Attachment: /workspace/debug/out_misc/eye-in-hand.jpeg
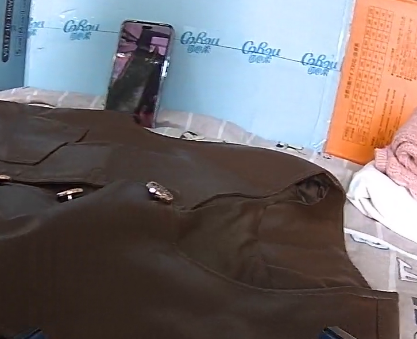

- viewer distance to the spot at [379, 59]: 64.2 cm
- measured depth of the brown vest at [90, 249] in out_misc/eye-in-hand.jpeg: 21.4 cm
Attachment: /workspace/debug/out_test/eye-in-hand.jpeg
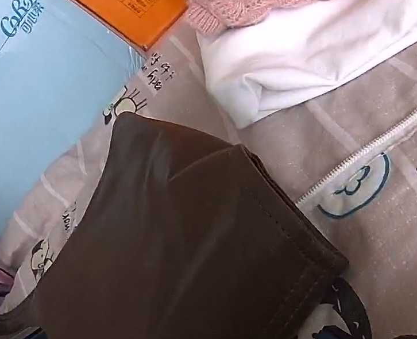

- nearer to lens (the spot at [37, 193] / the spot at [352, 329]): the spot at [352, 329]
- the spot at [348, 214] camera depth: 16.6 cm
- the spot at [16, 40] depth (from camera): 37.7 cm
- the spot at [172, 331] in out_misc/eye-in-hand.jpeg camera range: 18.2 cm
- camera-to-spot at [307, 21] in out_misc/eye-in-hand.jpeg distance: 59.8 cm
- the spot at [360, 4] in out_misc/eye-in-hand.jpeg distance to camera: 63.3 cm
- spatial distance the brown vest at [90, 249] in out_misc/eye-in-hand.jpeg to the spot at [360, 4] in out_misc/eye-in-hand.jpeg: 60.7 cm
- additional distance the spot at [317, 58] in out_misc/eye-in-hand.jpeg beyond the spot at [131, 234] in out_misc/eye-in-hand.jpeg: 36.7 cm
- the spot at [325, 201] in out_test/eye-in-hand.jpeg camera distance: 17.8 cm
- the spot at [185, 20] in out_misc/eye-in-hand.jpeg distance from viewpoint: 60.1 cm
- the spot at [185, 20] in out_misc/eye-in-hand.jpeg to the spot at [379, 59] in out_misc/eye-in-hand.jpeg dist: 31.0 cm
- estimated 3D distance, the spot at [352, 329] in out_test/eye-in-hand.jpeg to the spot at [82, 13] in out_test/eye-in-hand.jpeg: 38.1 cm
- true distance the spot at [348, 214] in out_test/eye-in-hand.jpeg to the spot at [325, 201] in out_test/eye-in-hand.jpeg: 1.5 cm
